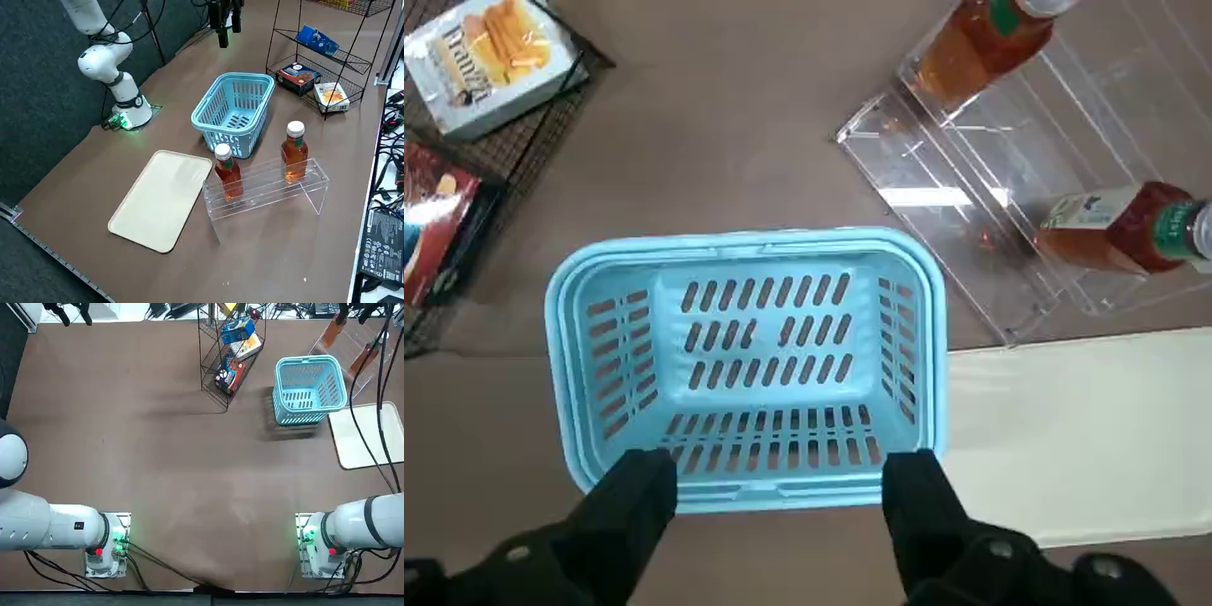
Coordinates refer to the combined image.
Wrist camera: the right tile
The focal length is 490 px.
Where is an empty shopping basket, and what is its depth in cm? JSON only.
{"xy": [745, 366], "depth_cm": 57.8}
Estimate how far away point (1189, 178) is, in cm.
54.9
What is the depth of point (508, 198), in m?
0.547
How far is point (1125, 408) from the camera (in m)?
0.587
